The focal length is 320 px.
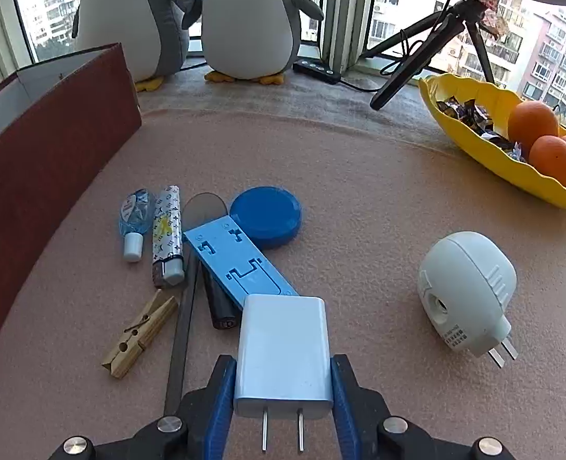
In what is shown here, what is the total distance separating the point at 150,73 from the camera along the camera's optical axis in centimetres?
37.7

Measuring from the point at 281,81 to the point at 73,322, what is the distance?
353mm

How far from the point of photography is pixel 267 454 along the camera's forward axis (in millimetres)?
134

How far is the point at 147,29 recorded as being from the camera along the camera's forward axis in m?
0.33

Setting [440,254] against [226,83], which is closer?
[440,254]

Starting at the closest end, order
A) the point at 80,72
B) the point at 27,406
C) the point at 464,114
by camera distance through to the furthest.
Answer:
the point at 27,406
the point at 80,72
the point at 464,114

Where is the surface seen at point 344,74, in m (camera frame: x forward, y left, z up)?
(0.417, -0.086, 0.225)

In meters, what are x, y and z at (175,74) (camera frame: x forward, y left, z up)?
(0.418, 0.155, 0.235)

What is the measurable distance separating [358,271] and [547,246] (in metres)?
0.21

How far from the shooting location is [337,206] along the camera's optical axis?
24.3 centimetres

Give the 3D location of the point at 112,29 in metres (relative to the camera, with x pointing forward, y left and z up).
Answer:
(0.321, 0.219, 0.277)

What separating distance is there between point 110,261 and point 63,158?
103 millimetres

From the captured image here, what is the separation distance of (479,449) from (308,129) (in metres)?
0.30

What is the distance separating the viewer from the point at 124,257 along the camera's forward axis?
20.8 centimetres

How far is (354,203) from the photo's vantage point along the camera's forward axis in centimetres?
24.7

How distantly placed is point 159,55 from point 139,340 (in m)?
0.37

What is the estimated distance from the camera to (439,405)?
0.491ft

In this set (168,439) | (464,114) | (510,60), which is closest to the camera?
(168,439)

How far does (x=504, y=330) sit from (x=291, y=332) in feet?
0.41

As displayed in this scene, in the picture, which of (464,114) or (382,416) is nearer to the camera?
(382,416)

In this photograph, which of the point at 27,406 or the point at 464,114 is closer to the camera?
the point at 27,406

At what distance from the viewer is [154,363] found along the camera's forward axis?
162mm

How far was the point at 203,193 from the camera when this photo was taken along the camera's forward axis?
0.23 meters
